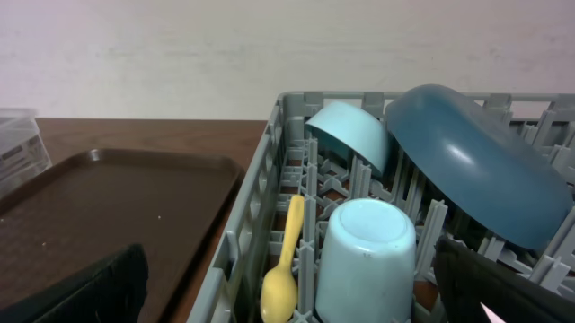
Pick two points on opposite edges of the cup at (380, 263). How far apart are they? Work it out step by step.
Physical size ≈ 6.2 cm
Opposite edges: (320, 258), (414, 267)
Size in the image = sqrt((414 - 320)^2 + (267 - 258)^2) = 94 px
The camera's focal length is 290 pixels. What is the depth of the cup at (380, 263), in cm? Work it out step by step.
Depth = focal length * physical size / size in the image = 290 * 6.2 / 94 = 19.1 cm
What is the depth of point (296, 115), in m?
0.488
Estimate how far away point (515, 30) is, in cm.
49.9
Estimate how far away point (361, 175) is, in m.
0.286
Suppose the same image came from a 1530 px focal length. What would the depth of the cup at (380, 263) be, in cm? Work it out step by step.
Depth = focal length * physical size / size in the image = 1530 * 6.2 / 94 = 100.9 cm
